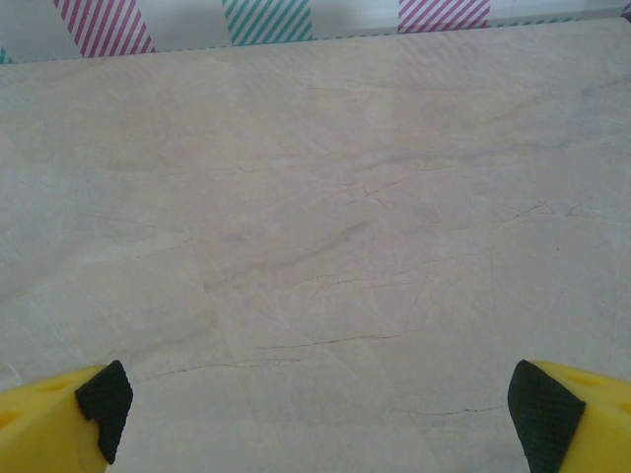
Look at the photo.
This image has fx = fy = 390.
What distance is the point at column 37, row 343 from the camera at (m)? 0.191 meters
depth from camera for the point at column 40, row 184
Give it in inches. 10.8 inches
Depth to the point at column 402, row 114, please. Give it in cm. 28.7 centimeters
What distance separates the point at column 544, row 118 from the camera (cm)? 26.8 centimeters
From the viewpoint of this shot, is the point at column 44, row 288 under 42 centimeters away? yes
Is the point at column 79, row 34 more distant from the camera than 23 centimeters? yes
